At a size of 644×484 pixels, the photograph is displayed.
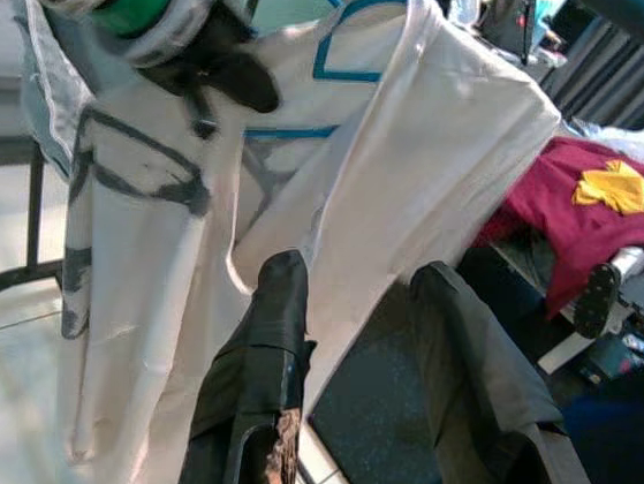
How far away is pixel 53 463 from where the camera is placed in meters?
0.712

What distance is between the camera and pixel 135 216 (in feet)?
1.135

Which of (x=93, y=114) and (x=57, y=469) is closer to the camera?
(x=93, y=114)

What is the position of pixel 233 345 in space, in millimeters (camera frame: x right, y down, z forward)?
(-14, 16, 74)

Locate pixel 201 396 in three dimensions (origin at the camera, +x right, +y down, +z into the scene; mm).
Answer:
(-18, 23, 70)

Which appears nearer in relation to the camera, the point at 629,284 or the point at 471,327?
the point at 471,327

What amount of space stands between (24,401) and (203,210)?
0.642 metres

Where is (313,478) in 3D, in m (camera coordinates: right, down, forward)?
(-0.015, 0.429, 0.858)

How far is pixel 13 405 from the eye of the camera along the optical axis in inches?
29.21

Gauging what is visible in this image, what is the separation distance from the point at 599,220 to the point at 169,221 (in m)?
1.088

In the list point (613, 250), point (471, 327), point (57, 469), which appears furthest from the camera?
point (613, 250)

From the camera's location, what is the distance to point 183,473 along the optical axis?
0.207 ft

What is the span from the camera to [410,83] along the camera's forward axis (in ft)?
0.959

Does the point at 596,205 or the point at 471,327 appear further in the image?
the point at 596,205

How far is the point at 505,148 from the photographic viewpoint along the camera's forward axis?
29.7 cm

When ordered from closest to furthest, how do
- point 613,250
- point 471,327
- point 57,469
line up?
point 471,327 < point 57,469 < point 613,250

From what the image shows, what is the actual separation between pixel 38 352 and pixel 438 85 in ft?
2.697

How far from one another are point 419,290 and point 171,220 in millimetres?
278

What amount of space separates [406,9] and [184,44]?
5.11 inches

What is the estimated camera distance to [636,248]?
3.390 ft

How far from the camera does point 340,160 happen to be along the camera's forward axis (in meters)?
0.307

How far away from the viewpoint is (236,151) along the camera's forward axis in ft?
1.046

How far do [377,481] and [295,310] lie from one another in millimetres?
923
